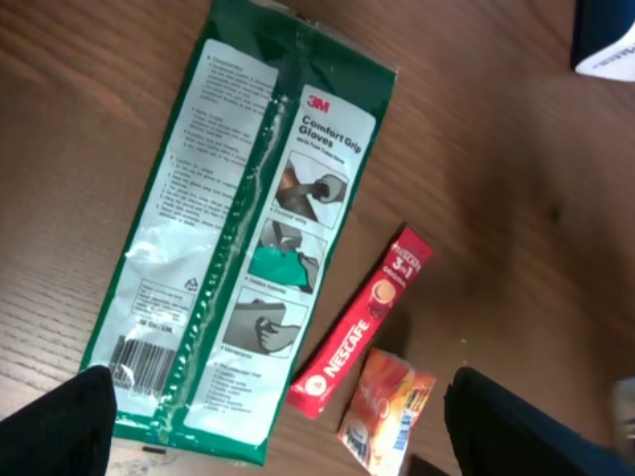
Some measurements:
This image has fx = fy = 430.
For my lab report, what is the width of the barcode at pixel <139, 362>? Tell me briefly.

1.4 in, roughly.

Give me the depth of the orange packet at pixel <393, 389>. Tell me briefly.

Estimated at 11.2 in.

